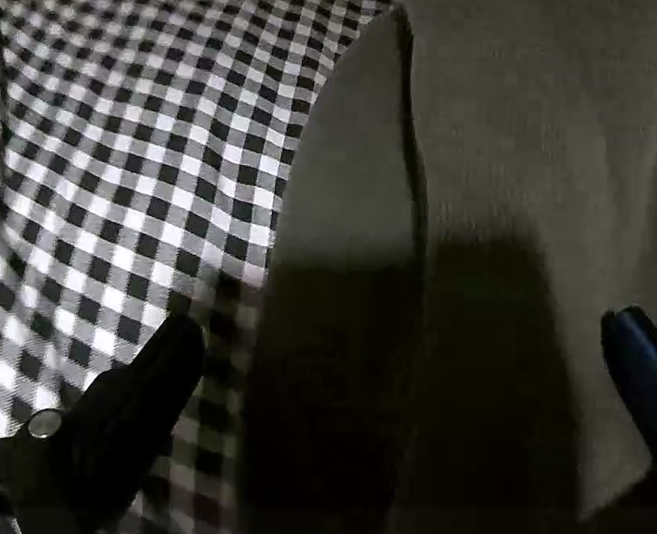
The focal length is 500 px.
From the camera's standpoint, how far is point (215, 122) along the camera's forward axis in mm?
209

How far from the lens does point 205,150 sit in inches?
7.91

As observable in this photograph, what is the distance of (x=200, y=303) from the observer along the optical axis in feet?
0.57

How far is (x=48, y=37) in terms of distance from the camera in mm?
212

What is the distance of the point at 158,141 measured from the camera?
19.9 cm

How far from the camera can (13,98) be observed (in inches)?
7.49

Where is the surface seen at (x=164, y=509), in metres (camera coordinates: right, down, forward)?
(-0.052, 0.075, 0.134)

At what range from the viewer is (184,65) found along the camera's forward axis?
0.716ft

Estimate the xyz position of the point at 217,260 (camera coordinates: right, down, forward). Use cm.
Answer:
(-4.1, -0.2, 18.2)

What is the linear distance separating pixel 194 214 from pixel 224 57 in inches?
3.56

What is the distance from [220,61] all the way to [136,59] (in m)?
0.04

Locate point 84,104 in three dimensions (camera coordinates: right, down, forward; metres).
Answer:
(-0.115, -0.068, 0.201)

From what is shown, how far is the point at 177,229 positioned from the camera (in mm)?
182

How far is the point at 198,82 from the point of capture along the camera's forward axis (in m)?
0.21
